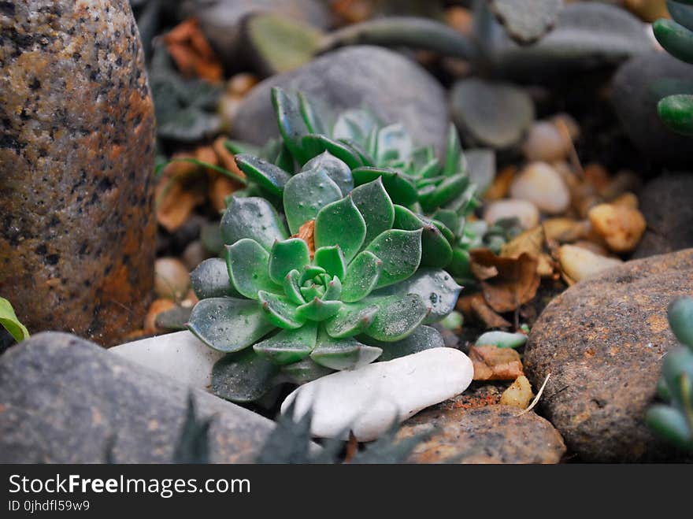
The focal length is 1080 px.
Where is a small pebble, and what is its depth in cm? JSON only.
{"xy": [583, 262], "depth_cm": 45.6}
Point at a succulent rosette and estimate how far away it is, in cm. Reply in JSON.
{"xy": [316, 282], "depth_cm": 38.0}
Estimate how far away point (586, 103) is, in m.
0.58
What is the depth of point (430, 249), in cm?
39.1
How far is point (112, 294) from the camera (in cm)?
42.9
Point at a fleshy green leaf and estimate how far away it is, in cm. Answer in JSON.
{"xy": [428, 291], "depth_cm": 38.8}
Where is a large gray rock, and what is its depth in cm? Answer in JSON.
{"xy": [354, 91], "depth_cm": 51.3}
